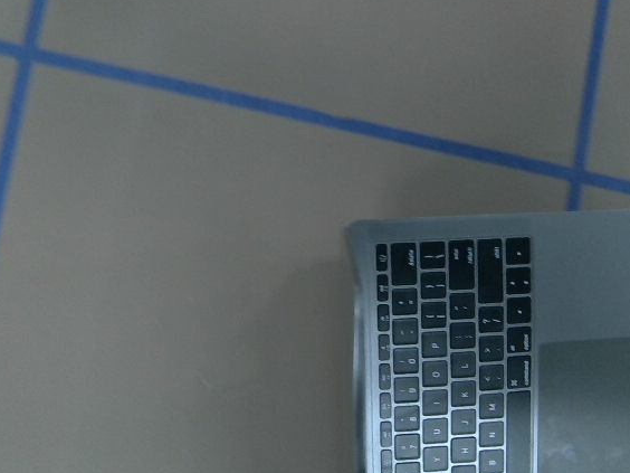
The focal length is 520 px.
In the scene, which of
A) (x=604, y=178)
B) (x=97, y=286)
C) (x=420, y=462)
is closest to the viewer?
(x=420, y=462)

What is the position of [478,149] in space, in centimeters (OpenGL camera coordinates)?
(12.0, 6.4, -38.0)

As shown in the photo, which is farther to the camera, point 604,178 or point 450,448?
point 604,178

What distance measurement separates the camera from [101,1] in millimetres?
363

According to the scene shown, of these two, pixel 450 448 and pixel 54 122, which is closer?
pixel 450 448

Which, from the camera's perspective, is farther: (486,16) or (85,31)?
(486,16)

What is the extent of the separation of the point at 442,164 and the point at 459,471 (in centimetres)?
20.5

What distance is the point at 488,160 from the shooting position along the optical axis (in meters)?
0.381

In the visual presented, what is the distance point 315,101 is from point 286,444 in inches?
9.68

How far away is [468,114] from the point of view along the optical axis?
15.11 inches

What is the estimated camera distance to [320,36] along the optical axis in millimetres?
380

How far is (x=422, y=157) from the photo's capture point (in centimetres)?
37.8

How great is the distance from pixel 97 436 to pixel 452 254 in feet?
0.881

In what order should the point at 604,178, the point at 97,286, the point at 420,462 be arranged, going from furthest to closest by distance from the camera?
the point at 604,178
the point at 97,286
the point at 420,462

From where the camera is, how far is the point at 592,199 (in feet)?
1.253

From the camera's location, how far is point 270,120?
0.372 metres

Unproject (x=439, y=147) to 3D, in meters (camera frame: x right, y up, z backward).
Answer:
(0.091, 0.065, -0.379)

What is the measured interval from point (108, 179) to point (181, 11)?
0.423 feet

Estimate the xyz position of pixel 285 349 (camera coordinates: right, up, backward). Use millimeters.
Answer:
(-21, -80, -367)

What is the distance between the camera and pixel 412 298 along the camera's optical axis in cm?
29.0

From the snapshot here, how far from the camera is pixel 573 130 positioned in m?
0.387

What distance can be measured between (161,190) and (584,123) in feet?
1.035

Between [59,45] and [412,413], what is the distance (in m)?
0.336
